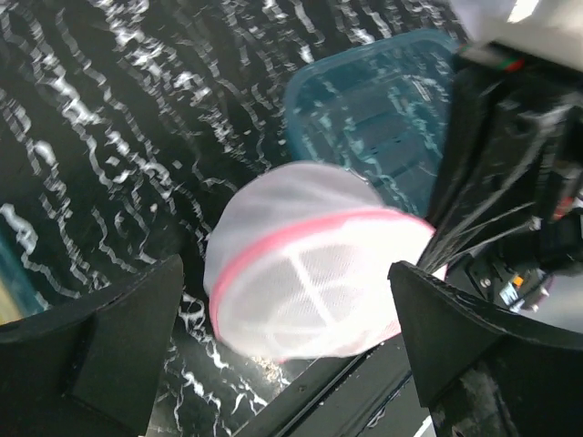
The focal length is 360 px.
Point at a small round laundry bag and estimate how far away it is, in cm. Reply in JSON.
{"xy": [306, 241], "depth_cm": 19.4}
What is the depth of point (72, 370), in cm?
7.4
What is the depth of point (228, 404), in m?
0.384
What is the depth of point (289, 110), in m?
0.403
